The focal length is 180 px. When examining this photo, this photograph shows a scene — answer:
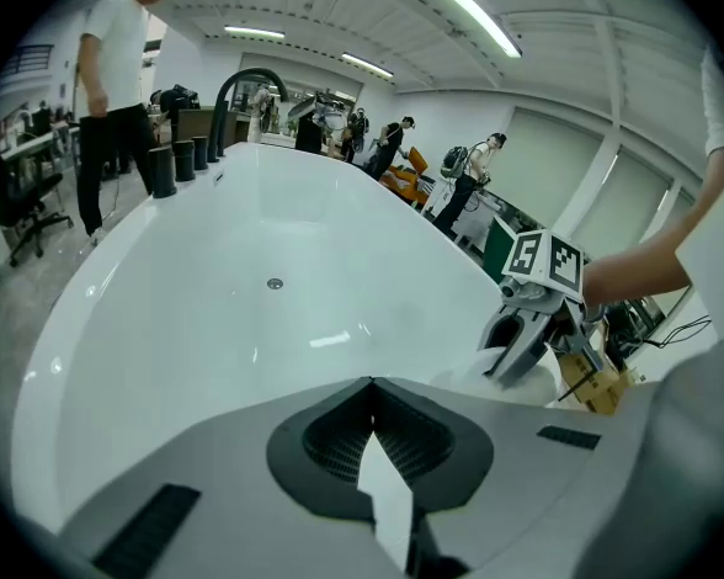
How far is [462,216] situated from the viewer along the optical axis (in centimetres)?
255.5

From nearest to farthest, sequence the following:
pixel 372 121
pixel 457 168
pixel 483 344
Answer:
pixel 483 344, pixel 457 168, pixel 372 121

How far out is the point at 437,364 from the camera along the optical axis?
1.729 ft

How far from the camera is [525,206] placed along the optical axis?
85.28 inches

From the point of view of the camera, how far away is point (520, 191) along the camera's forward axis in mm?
2190

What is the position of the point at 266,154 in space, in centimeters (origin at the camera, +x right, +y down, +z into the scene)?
(-57.0, -79.4, 91.0)

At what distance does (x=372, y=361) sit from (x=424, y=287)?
32.5 cm

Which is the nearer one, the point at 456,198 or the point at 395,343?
the point at 395,343

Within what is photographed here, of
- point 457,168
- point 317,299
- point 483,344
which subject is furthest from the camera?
point 457,168

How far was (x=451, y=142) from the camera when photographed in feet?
9.947

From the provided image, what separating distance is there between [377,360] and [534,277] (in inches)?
22.92

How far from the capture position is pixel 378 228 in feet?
2.684

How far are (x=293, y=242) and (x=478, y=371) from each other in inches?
42.06

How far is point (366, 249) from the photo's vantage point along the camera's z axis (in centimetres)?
87.8

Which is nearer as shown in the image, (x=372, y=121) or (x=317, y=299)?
(x=317, y=299)

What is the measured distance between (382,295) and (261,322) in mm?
475

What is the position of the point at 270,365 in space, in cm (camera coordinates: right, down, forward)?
(-29.4, 24.0, 54.4)

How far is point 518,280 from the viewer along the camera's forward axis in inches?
7.73

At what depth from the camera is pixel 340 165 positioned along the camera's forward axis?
3.658ft

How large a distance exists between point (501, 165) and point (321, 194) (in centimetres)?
322.2

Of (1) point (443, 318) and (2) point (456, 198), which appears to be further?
(2) point (456, 198)

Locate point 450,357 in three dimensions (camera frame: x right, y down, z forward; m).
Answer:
(0.258, 0.202, 0.500)

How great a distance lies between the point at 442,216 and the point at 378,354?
2480 millimetres
